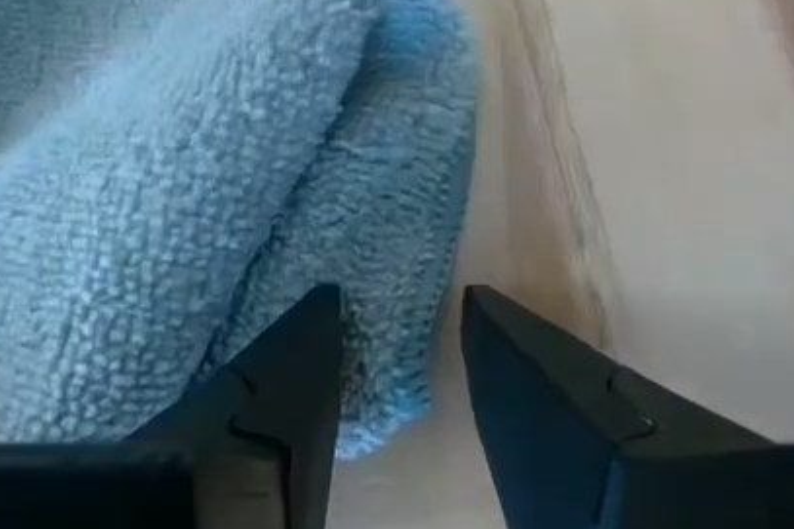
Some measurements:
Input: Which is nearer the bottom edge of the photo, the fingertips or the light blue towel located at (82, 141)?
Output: the fingertips
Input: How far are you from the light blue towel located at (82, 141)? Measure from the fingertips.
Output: around 6.4 cm
